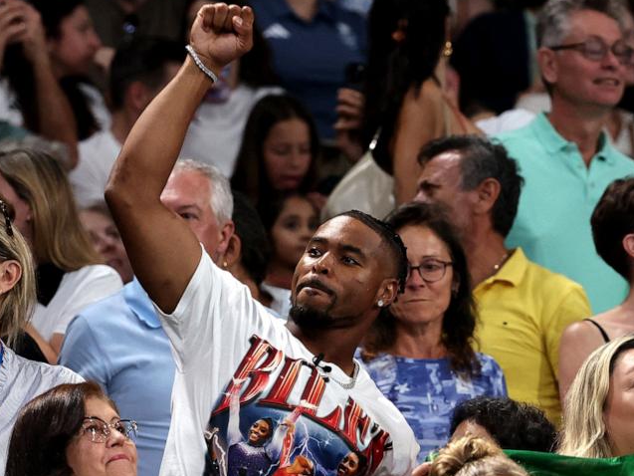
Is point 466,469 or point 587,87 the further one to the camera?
point 587,87

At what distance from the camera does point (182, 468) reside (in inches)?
357

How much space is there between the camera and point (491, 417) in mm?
10119

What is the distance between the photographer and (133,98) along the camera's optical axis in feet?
53.6

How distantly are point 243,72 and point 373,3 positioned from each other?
2.74 meters

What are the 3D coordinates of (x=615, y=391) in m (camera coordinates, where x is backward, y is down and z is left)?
(-10.21, 0.46, -0.89)

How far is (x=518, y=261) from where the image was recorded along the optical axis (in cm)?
1298

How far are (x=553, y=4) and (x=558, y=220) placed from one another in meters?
1.52

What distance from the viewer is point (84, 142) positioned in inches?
652

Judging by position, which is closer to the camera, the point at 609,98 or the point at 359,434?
the point at 359,434

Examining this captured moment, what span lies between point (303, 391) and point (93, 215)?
5.53 m

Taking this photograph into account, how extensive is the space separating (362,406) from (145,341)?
186cm

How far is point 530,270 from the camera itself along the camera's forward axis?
510 inches

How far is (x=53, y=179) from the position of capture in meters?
12.8

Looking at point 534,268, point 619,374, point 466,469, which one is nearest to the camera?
point 466,469

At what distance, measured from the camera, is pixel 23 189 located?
500 inches

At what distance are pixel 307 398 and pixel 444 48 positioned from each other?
5.42 meters

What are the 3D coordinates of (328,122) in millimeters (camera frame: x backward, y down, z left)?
(-17985, -604, -63)

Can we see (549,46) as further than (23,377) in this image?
Yes

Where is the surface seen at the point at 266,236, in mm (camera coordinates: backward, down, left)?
(-13161, -6, 195)

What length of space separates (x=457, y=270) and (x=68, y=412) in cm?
287

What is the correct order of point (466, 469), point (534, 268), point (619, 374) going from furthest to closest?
point (534, 268), point (619, 374), point (466, 469)

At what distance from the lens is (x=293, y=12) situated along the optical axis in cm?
1811
